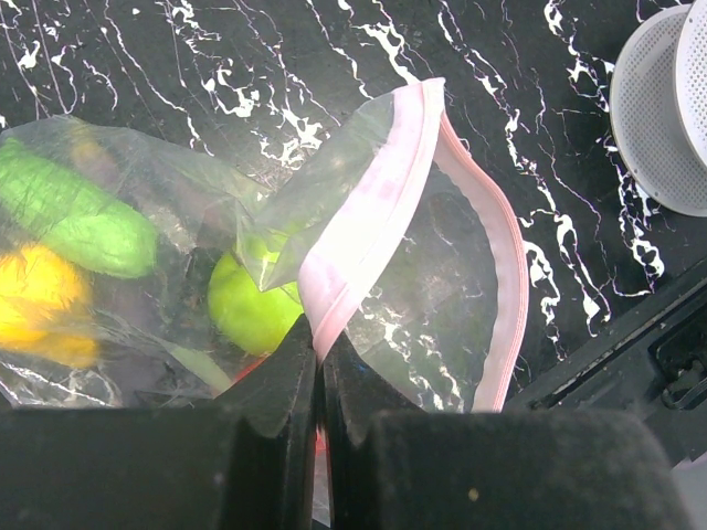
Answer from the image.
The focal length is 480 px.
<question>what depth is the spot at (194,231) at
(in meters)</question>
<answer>0.306 meters</answer>
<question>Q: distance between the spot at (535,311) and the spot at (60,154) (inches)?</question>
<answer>15.1 inches</answer>
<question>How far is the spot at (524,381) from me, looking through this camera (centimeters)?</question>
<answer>41.7 centimeters</answer>
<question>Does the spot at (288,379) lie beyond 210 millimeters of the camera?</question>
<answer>no</answer>
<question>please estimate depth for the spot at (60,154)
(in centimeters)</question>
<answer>29.6 centimeters</answer>
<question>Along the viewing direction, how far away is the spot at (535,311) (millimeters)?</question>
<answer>420 millimeters</answer>
